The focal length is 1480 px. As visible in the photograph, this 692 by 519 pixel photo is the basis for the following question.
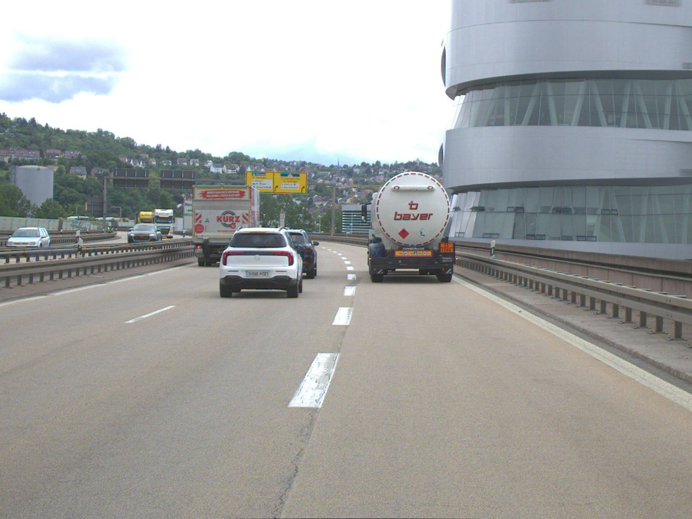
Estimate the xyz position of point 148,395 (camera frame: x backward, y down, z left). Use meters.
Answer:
(-13.92, 1.27, 1.86)

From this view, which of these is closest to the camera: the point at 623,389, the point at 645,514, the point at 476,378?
the point at 645,514

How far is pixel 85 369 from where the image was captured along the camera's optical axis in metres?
16.5

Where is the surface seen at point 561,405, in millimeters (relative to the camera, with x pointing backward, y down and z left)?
(-13287, 1304, -1932)

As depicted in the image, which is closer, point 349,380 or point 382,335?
point 349,380

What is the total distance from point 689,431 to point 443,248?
3243cm

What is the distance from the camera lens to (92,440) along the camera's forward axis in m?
11.0

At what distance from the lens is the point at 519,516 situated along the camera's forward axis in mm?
8164

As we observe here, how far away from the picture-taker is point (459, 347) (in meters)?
19.8

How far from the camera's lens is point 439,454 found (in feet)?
34.1

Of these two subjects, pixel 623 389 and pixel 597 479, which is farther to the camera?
pixel 623 389

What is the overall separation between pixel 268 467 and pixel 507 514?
208 cm

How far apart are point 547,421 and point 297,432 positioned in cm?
213

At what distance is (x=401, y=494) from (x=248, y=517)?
3.63ft

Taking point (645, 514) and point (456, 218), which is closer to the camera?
point (645, 514)

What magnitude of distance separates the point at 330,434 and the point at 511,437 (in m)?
1.38

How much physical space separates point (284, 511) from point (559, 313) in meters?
19.8

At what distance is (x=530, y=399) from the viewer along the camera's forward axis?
13.8 meters

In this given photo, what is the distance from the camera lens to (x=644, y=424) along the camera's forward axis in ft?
39.6

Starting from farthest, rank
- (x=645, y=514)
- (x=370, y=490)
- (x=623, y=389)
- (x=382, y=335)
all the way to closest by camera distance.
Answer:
1. (x=382, y=335)
2. (x=623, y=389)
3. (x=370, y=490)
4. (x=645, y=514)

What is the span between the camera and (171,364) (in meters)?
17.1

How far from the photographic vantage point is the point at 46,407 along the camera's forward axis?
42.5ft

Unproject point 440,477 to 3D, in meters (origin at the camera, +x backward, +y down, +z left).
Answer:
(-9.40, 1.37, -0.60)
